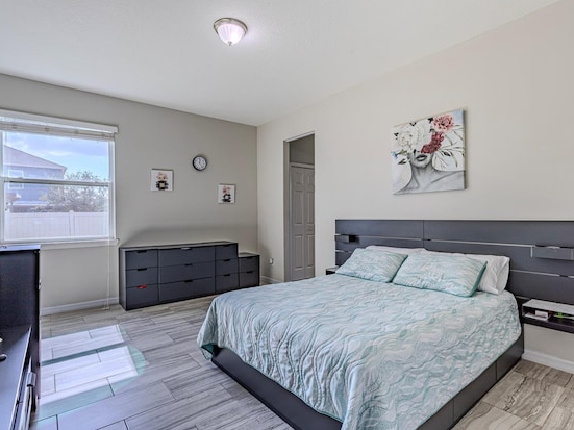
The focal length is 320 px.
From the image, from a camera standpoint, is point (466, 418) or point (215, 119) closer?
point (466, 418)

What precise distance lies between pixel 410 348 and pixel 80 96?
4580 mm

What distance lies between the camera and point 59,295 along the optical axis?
3886 mm

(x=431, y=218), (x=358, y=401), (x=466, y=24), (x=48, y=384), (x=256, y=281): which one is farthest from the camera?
(x=256, y=281)

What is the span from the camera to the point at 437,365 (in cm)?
173

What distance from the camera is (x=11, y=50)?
117 inches

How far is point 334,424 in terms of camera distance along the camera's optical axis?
1.61 m

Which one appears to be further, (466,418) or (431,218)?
(431,218)

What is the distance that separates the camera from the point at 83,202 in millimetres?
4051

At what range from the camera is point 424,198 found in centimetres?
334

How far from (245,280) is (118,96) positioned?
3.19 meters

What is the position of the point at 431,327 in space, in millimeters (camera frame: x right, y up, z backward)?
(828, -644, -1844)

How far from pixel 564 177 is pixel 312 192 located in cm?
372

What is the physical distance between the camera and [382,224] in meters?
3.64

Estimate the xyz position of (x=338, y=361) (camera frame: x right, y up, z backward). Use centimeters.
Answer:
(25, -71, -156)

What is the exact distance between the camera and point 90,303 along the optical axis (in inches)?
161

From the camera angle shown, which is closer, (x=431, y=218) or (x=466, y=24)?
(x=466, y=24)

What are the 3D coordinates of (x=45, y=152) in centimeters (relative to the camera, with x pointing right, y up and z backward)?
(-294, 76, -378)

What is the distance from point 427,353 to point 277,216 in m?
3.79

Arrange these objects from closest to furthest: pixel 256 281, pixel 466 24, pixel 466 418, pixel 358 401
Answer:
pixel 358 401, pixel 466 418, pixel 466 24, pixel 256 281

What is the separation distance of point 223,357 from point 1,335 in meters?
1.39

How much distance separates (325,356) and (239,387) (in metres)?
1.00

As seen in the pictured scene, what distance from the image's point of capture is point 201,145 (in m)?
5.06
